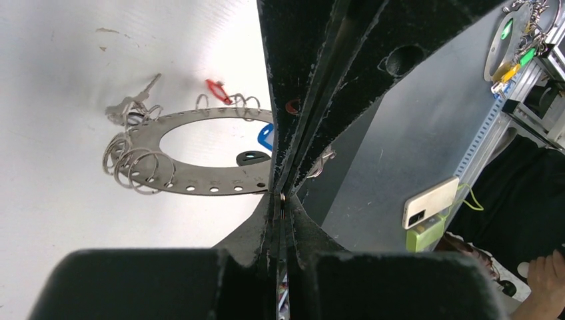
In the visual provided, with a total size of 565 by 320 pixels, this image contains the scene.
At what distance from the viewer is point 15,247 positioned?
0.30m

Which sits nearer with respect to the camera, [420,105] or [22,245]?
[22,245]

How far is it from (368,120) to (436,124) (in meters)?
0.18

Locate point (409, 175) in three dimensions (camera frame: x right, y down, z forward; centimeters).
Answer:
(24.7, 2.6, 57.8)

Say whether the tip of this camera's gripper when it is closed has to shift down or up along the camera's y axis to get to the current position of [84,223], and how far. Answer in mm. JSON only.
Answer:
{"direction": "down", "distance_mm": 50}

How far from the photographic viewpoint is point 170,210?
14.31 inches

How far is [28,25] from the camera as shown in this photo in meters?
0.23

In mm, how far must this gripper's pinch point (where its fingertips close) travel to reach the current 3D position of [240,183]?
23

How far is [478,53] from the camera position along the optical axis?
52.1cm

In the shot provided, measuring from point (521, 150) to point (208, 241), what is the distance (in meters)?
0.87

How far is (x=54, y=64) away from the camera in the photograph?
0.821 ft

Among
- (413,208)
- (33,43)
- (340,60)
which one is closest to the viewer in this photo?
(340,60)

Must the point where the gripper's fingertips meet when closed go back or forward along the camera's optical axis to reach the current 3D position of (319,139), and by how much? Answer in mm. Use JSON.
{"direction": "back", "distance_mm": 57}

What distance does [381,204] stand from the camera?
0.57m

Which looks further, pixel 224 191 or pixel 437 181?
pixel 437 181

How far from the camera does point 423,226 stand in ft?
2.19

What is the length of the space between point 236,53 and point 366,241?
1.522 ft

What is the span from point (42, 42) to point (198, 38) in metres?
0.13

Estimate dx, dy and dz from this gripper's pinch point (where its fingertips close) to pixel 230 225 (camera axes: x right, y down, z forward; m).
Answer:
(-0.078, 0.072, 0.268)

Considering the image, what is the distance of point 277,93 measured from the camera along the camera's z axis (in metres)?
0.08

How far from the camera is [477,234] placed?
0.94m

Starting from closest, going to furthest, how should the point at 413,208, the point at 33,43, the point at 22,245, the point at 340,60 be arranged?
the point at 340,60, the point at 33,43, the point at 22,245, the point at 413,208

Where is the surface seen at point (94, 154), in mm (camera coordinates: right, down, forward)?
(-198, -9, 295)

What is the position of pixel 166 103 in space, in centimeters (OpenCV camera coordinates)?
(-12.7, -6.4, 30.8)

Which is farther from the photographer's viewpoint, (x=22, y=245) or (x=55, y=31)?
(x=22, y=245)

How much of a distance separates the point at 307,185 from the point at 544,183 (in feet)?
2.45

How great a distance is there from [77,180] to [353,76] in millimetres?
328
